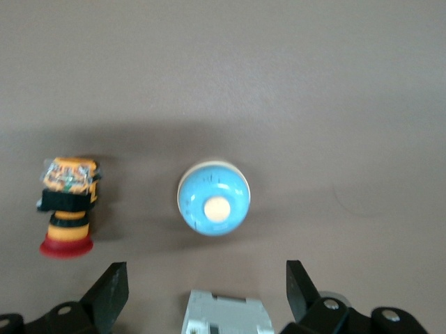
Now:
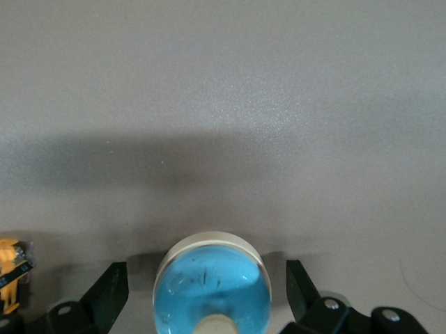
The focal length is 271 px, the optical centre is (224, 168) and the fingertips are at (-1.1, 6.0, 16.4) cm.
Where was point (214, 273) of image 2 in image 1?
[217, 176]
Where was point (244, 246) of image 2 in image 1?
[233, 167]
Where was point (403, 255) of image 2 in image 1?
[336, 178]
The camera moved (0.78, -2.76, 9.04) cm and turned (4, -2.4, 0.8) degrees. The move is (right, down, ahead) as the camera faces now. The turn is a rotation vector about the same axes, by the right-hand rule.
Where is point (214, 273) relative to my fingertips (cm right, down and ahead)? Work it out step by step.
Match in image 1: (217, 176)
Lens distortion: small
With the camera's turn undone = (217, 176) rotated by (-4, 2.4, -0.8) degrees = (229, 195)
Shift in y = 195 - 273 = -78 px
Pixels from centre = 195 - 168 = 27 px
Depth = (focal length * move down - pixels from centre * move ahead) / shift = (271 * (-2.76) - 27 * 9.04) / (-78) = (-747.96 - 244.08) / (-78) = -992.04 / (-78) = 12.7 cm
Right of the camera = (x - centre x) * depth / focal length = (214 - 224) * 12.7 / 271 = -0.5 cm
Down from the camera = (y - centre y) * depth / focal length = (273 - 168) * 12.7 / 271 = 4.9 cm
Offset = (right, down, depth) - fingertips = (-0.5, 4.9, 12.7) - (-1.1, 6.0, 16.4) = (0.6, -1.1, -3.7) cm
Would the fingertips close on that exact spot? maybe
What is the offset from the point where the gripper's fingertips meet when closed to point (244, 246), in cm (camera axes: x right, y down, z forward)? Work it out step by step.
Match in image 1: (233, 167)
Lens distortion: small
With the camera's turn undone = (233, 167) rotated by (-4, 2.4, -0.8) degrees = (245, 186)
Shift in y = 186 - 246 = -60 px
Pixels from centre = 186 - 168 = 18 px
Depth = (focal length * move down - pixels from centre * move ahead) / shift = (271 * (-2.76) - 18 * 9.04) / (-60) = (-747.96 - 162.72) / (-60) = -910.68 / (-60) = 15.2 cm
Right of the camera = (x - centre x) * depth / focal length = (244 - 224) * 15.2 / 271 = 1.1 cm
Down from the camera = (y - centre y) * depth / focal length = (246 - 168) * 15.2 / 271 = 4.4 cm
Offset = (right, down, depth) - fingertips = (1.1, 4.4, 15.2) - (-1.1, 6.0, 16.4) = (2.2, -1.6, -1.2) cm
Would the fingertips close on that exact spot? maybe
